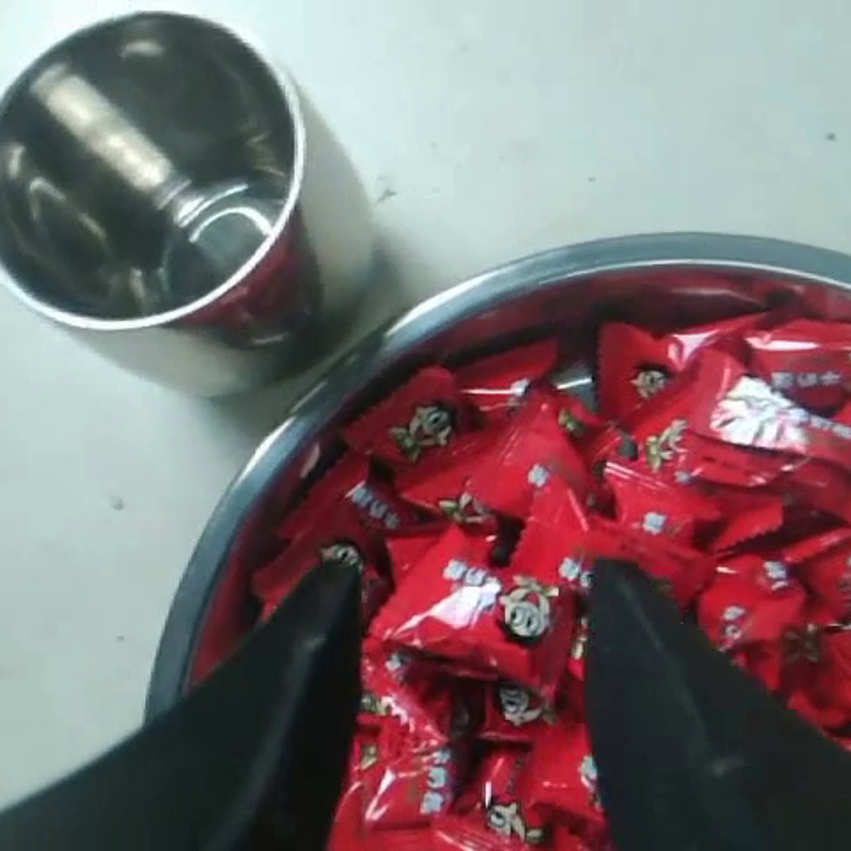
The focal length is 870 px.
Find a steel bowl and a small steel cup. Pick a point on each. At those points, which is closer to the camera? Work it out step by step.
Steel bowl: at (656, 279), depth ≈ 20.4 cm
Small steel cup: at (172, 208), depth ≈ 22.7 cm
Comparison: 20.4 < 22.7
Answer: steel bowl
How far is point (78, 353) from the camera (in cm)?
24.9
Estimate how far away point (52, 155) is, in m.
0.19
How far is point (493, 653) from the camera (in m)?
0.18
